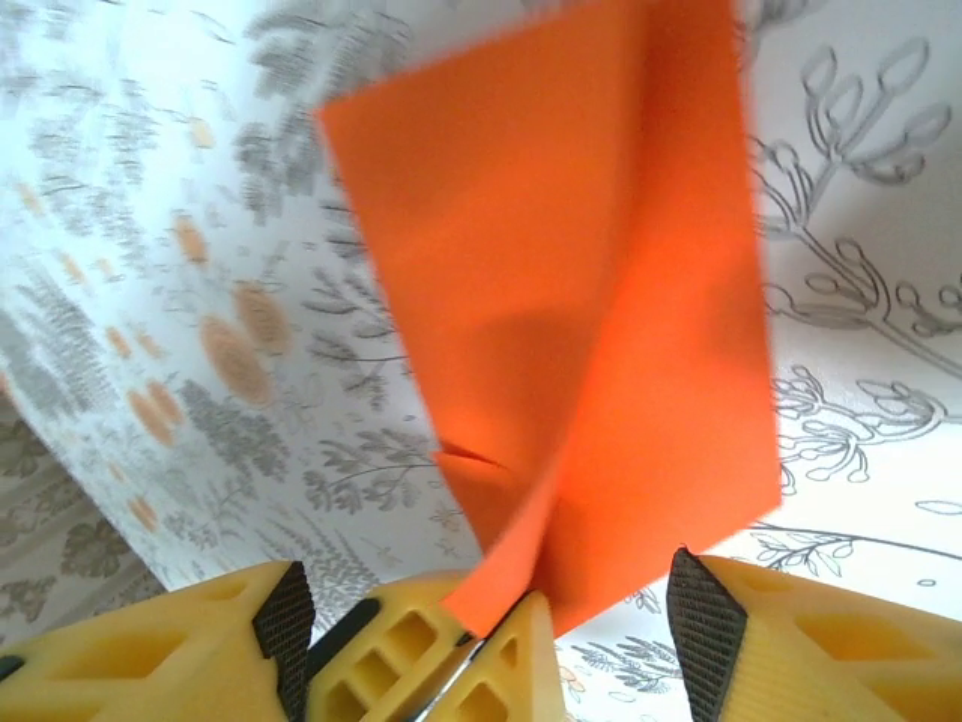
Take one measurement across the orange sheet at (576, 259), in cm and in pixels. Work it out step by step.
Real span ≈ 12.8 cm
Opposite edges: (517, 31), (659, 576)
Apparent span = √((659 − 517)² + (576 − 31)²) = 563 px
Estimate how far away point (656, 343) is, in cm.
11.8
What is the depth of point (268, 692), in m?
0.076
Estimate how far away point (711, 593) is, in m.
0.078
